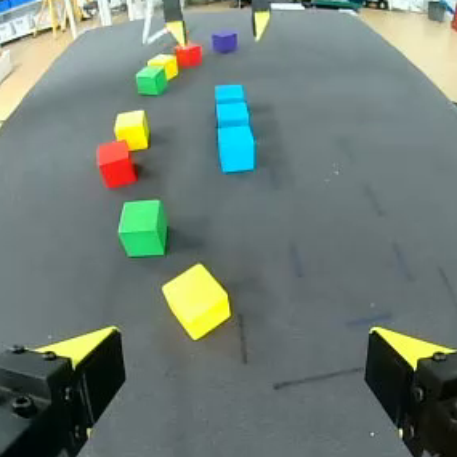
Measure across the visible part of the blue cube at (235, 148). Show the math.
Physical size ≈ 4.0 cm
Edge pixels: (234, 128), (238, 171)
Size in pixels = sqrt((238 - 234)^2 + (171 - 128)^2) = 43 px
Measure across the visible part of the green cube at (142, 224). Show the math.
Physical size ≈ 4.1 cm
Edge pixels: (142, 201), (142, 255)
Size in pixels = 255 - 201 = 54 px
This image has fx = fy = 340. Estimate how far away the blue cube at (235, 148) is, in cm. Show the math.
Distance = focal length * physical size / size in pixels = 340 * 4.0 / 43 = 31.6 cm
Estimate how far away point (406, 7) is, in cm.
368.8
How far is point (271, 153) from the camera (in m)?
0.33
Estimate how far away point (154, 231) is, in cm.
23.0
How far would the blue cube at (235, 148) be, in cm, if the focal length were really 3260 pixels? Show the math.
Distance = focal length * physical size / size in pixels = 3260 * 4.0 / 43 = 303.3 cm
